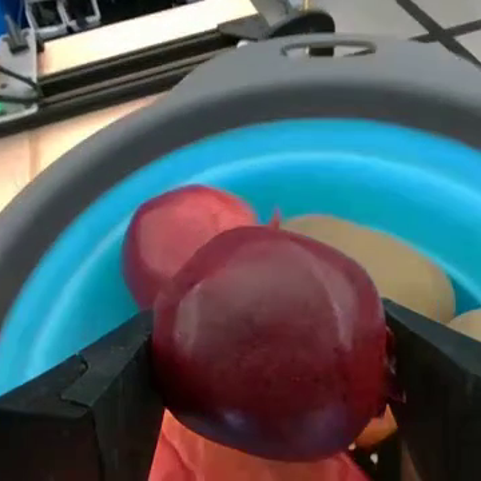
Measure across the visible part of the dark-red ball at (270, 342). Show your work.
True size ≈ 4.6 cm
Edges: (152, 337), (387, 348)
Size in the image = √((387 - 152)² + (348 - 337)²) = 235 px
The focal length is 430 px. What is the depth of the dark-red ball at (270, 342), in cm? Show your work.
Distance = focal length · true size / size in the image = 430 · 4.6 / 235 = 8.4 cm
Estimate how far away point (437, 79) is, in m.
0.141
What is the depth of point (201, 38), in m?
0.545
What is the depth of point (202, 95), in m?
0.148
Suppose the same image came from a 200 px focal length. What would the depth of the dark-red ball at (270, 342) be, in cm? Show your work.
Distance = focal length · true size / size in the image = 200 · 4.6 / 235 = 3.9 cm
